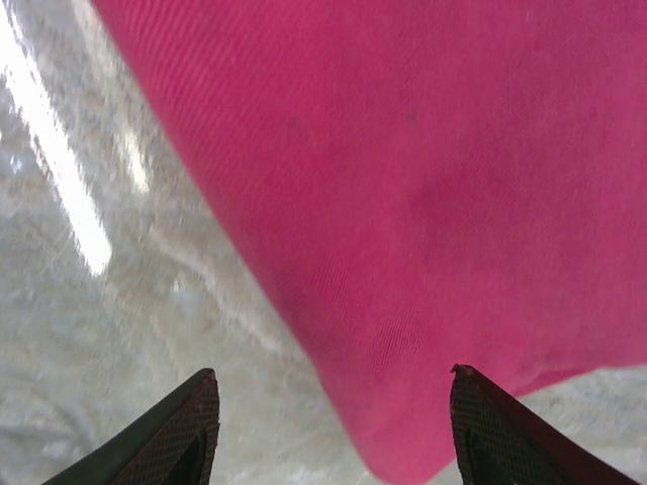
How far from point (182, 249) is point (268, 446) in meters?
0.105

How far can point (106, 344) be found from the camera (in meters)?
0.135

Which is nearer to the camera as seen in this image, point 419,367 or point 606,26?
point 606,26

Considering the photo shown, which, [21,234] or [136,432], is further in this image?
[21,234]

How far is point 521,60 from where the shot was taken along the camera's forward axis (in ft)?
0.391

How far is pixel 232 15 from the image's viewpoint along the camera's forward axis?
0.321 ft

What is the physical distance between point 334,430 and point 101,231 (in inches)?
5.17

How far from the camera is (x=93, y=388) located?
0.465ft

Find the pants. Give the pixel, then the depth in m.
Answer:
(425, 182), 0.132 m

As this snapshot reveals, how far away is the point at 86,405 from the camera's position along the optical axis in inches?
5.70

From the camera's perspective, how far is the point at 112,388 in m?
0.144

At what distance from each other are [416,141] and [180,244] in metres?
0.080

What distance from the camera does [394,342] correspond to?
6.32 inches

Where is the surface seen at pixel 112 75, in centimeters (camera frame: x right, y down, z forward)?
(-5.4, -4.2, 9.9)

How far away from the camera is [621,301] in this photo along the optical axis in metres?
0.179

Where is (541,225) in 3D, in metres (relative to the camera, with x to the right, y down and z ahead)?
(0.081, -0.007, 0.150)

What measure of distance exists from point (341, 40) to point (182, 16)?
0.132ft

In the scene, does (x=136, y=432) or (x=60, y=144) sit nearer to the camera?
(x=136, y=432)
